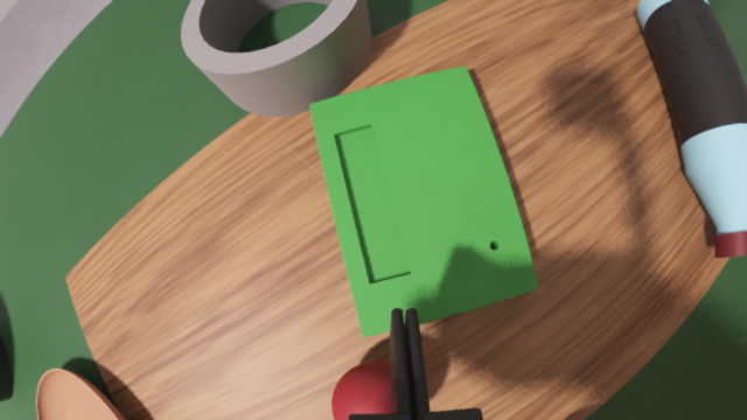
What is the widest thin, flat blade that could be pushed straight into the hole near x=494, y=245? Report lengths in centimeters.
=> 0.4 cm
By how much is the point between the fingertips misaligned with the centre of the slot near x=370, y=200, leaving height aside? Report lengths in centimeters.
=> 5.1 cm
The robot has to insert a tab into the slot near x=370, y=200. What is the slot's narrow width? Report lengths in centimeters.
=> 1.9 cm
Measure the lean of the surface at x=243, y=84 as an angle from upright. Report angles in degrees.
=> 0 deg
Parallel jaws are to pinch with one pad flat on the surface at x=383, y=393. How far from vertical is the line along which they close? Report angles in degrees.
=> 38 deg
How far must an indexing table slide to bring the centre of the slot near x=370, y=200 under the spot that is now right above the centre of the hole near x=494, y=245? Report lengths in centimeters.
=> 5.9 cm
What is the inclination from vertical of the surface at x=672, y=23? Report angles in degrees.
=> 25 deg
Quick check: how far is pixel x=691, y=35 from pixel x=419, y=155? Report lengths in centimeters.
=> 18.5 cm
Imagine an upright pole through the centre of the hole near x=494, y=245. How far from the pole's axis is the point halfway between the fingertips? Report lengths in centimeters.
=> 5.0 cm
